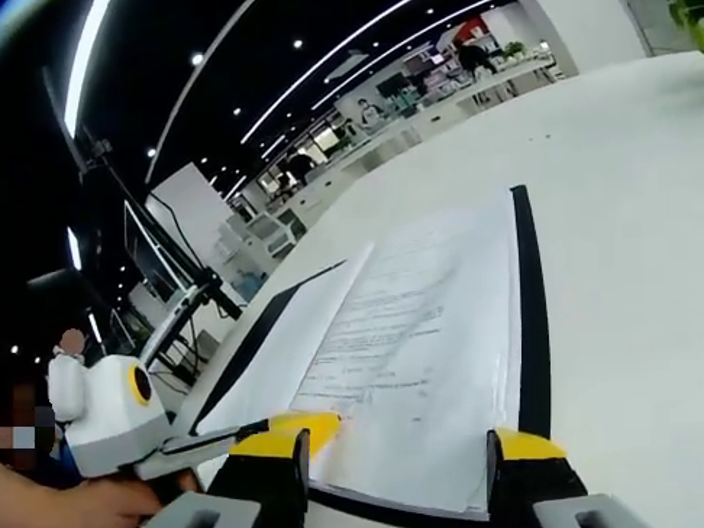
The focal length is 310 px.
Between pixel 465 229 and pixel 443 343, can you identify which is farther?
pixel 465 229

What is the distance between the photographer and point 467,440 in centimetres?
11.2

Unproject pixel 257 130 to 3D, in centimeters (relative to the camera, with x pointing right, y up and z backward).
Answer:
(-192.0, 265.4, -546.4)

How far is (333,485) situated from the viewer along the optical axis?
137 mm

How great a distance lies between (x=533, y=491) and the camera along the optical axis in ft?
0.172

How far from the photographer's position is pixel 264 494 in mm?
62

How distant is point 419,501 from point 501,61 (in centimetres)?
579.6

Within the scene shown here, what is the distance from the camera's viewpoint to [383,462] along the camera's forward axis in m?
0.131

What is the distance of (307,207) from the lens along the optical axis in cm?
298.3

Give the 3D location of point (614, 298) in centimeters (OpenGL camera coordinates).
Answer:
(14.3, -1.4, -12.2)

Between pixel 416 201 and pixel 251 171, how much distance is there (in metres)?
5.803

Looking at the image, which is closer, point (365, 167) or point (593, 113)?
point (593, 113)

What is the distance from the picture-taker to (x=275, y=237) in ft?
11.247

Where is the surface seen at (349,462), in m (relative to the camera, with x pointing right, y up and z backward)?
(-0.004, -0.110, -0.145)

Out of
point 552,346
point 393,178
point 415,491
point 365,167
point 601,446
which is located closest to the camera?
point 601,446

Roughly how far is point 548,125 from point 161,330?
0.830 metres

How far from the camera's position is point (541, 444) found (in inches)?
2.91

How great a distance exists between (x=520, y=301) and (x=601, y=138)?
28.3 cm

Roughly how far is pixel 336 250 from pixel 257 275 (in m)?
3.852

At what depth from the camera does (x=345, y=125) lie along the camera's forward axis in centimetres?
571.9

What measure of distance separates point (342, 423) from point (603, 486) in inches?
6.08

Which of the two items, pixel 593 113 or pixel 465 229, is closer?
pixel 465 229

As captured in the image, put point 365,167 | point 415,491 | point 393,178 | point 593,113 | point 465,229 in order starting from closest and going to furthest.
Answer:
1. point 415,491
2. point 465,229
3. point 593,113
4. point 393,178
5. point 365,167
